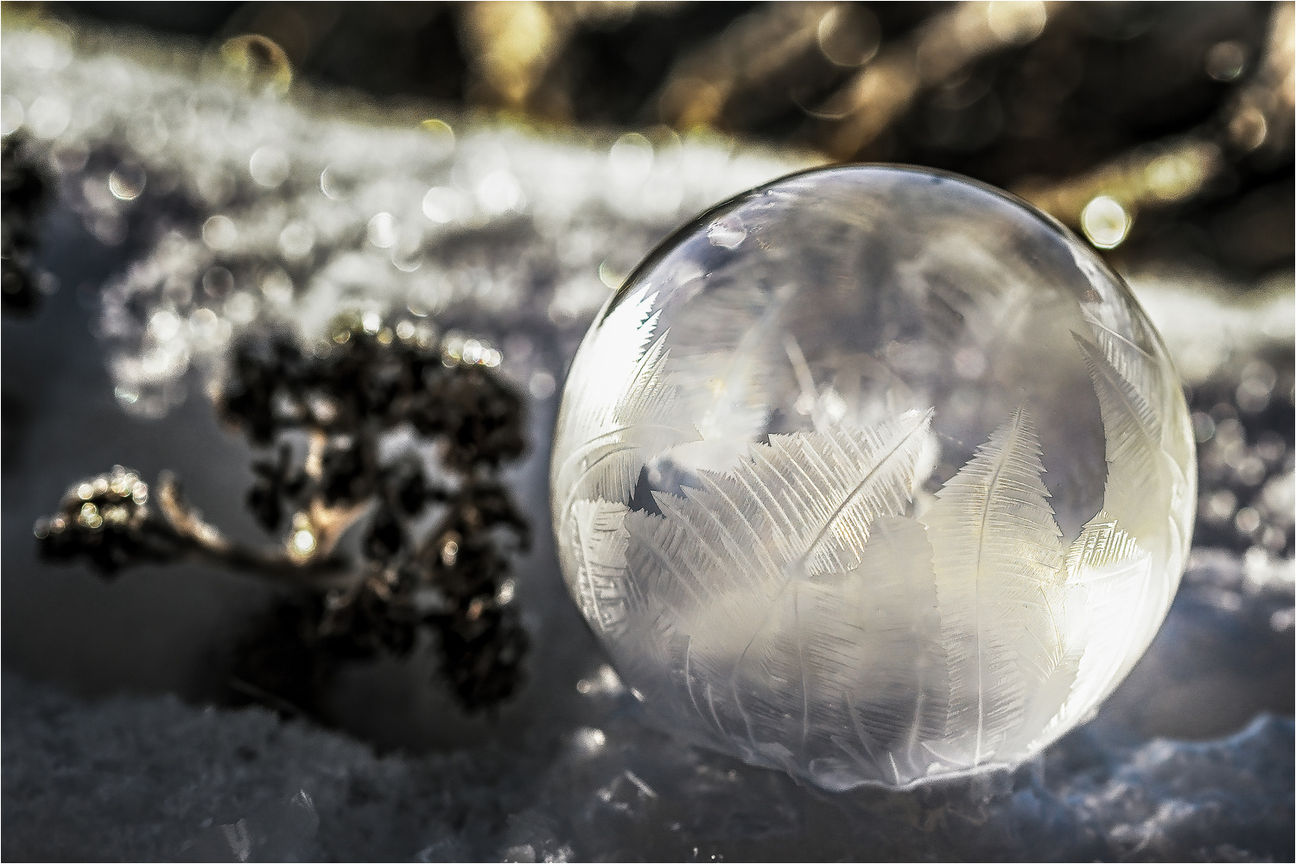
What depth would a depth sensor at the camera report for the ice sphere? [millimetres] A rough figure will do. 138
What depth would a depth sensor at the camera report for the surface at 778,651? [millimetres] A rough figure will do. 141
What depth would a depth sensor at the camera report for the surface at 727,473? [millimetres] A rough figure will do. 141
